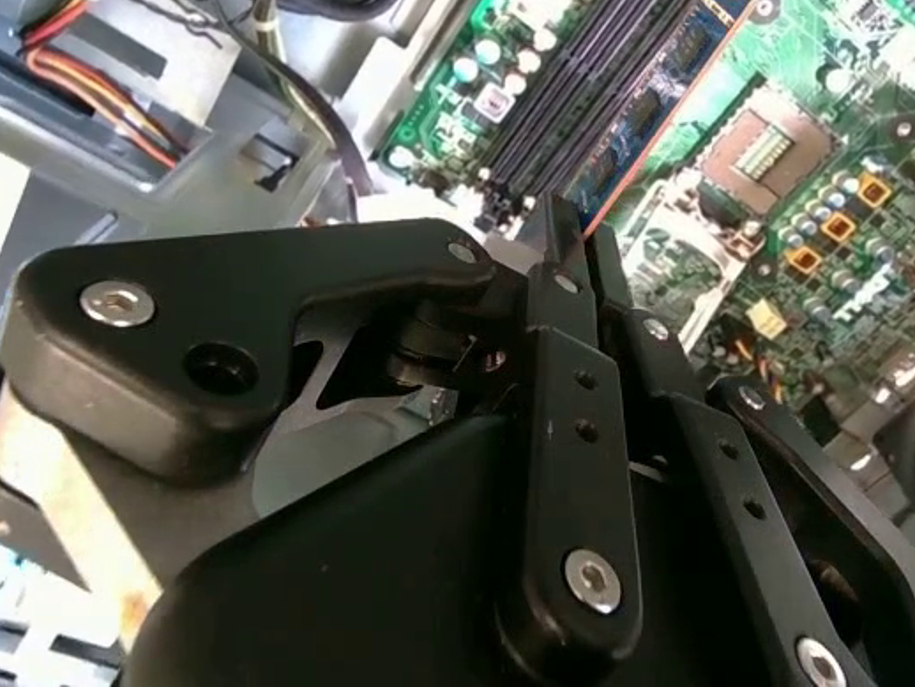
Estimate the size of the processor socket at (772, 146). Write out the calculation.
Real span ≈ 4.0 cm
Opposite edges: (733, 196), (802, 109)
Span in the image = √((802 - 733)² + (196 - 109)²) = 111 px
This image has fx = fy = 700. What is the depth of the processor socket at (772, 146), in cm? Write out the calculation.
Depth = focal length · real span / span in the image = 700 · 4.0 / 111 = 25.2 cm
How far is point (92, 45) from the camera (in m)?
0.20
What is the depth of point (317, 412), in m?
0.10
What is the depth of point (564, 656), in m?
0.06
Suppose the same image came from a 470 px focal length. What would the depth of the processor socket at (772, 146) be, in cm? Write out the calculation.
Depth = focal length · real span / span in the image = 470 · 4.0 / 111 = 16.9 cm
